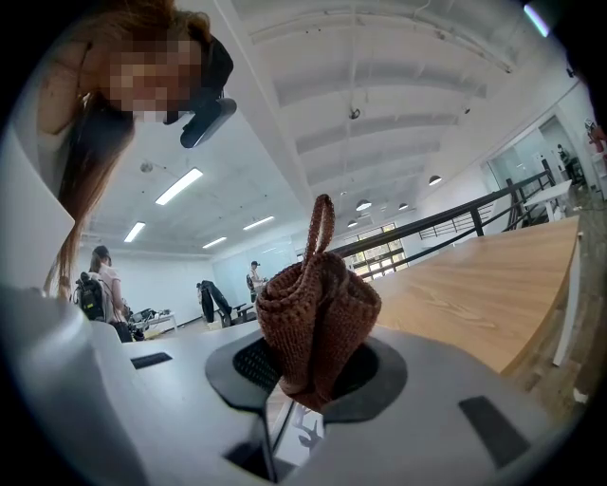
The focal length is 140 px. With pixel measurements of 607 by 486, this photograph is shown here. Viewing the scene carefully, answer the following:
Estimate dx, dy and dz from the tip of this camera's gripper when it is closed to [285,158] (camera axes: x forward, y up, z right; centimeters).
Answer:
(138.7, 104.5, -24.5)

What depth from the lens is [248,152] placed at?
2.938 metres

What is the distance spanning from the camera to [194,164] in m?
2.587

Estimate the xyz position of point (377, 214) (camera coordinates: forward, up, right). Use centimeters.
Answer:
(771.9, 169.6, 404.2)

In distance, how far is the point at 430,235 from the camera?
6476 millimetres

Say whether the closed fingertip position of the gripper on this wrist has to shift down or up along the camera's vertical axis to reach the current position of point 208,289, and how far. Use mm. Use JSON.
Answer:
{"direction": "down", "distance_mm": 600}

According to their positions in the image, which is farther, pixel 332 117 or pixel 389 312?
pixel 332 117

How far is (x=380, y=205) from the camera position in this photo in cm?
759.2

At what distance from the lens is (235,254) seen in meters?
6.955

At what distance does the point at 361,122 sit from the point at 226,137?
319.8cm

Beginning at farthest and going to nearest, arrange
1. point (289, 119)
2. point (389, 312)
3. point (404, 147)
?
1. point (404, 147)
2. point (289, 119)
3. point (389, 312)

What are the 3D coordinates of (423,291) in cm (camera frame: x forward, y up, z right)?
(42.5, -17.4, 42.5)

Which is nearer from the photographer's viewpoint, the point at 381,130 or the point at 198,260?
the point at 381,130

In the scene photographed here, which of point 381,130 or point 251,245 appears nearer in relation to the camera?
point 381,130

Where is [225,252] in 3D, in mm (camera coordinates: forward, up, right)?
(7150, -414, -4419)

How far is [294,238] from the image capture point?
6.859 m

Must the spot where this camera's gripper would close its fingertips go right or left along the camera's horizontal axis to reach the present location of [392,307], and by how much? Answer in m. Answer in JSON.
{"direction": "right", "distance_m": 0.298}

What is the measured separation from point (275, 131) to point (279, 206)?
207.40 inches

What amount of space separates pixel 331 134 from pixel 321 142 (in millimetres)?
340

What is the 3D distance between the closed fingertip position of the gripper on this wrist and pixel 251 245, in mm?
7383

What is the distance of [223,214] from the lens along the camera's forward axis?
203.19 inches

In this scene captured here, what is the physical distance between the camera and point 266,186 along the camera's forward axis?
14.902 ft

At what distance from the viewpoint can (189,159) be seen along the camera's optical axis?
2384mm

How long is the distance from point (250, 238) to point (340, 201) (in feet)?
16.038

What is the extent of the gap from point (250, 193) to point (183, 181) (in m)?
2.704

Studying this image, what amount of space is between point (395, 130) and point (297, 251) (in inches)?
232.13

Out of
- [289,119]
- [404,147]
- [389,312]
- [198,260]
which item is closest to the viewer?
[389,312]
